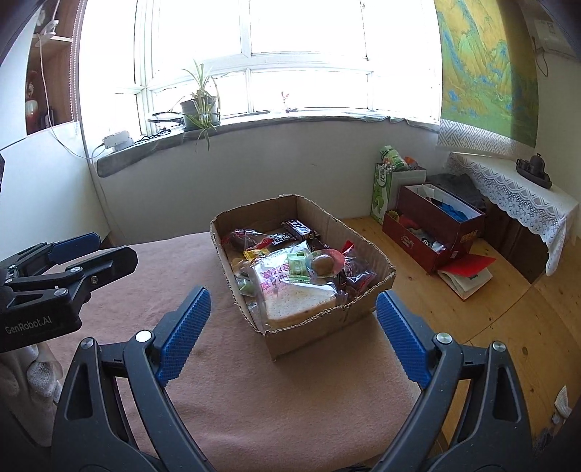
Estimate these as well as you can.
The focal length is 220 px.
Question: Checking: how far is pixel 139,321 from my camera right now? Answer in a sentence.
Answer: Seen from the camera, pixel 139,321 lies at a depth of 24.9cm.

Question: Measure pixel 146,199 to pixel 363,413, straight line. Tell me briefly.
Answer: The real-world distance between pixel 146,199 and pixel 363,413 is approximately 90.9cm.

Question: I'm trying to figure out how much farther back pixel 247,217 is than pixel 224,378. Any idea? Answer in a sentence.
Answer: Subtracting the depth of pixel 224,378 from that of pixel 247,217 gives 21.4cm.

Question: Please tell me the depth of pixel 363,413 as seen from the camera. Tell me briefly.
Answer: The depth at pixel 363,413 is 14.7cm.

